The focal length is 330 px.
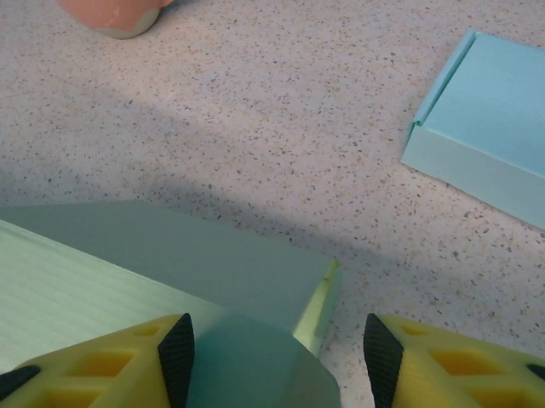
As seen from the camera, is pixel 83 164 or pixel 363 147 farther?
pixel 83 164

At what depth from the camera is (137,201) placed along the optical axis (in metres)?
0.279

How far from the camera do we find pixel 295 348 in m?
0.093

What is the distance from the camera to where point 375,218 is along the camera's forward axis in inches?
9.63

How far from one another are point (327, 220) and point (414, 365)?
0.188 m

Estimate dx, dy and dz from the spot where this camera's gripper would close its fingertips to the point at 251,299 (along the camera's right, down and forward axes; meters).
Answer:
(-0.009, -0.003, 0.022)

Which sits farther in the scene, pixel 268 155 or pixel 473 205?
pixel 268 155

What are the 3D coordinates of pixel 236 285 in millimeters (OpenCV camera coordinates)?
(-14, 30, 127)

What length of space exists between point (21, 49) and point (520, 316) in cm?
55.0

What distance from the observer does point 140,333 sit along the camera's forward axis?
7.8cm

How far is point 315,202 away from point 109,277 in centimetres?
16.9

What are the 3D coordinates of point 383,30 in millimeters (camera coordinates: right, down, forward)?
(106, -172, 320)

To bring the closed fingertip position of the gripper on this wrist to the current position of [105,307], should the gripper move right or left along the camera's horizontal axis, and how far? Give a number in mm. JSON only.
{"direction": "left", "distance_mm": 58}

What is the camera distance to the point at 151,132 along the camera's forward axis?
1.015ft

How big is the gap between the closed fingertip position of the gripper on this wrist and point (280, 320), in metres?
0.009

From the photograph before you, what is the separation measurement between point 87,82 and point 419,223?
0.354 metres

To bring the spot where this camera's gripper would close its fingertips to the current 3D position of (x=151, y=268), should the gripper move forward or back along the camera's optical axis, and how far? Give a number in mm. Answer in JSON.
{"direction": "forward", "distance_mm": 31}

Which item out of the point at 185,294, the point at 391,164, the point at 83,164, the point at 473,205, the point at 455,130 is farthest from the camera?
the point at 83,164

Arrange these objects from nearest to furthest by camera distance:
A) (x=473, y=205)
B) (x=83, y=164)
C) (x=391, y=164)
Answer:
(x=473, y=205)
(x=391, y=164)
(x=83, y=164)

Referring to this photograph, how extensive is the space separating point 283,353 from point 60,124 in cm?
34.5

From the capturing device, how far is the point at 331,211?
252 millimetres

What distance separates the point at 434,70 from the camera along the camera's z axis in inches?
11.49

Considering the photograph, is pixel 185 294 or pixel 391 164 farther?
pixel 391 164

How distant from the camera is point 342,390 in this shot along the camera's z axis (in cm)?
20.2

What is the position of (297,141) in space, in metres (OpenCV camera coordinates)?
(0.020, -0.056, 0.282)

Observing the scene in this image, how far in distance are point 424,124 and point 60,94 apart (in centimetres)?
35.6

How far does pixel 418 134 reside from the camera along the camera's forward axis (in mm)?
228
